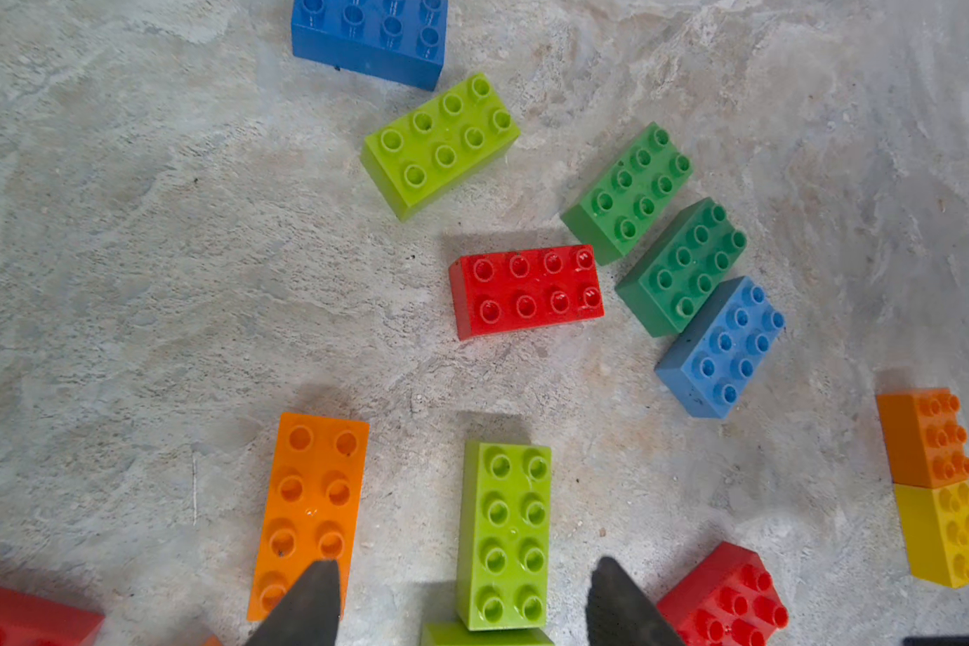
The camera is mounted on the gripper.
Q: Would shifting the gripper to the right, as the camera sees it, shrink its sideways misalignment with the orange brick seen at column 321, row 446?
A: no
Q: If pixels are streamed from the bottom row upward, does the orange brick seen at column 321, row 446 arrive after the blue brick seen at column 368, row 25?
A: no
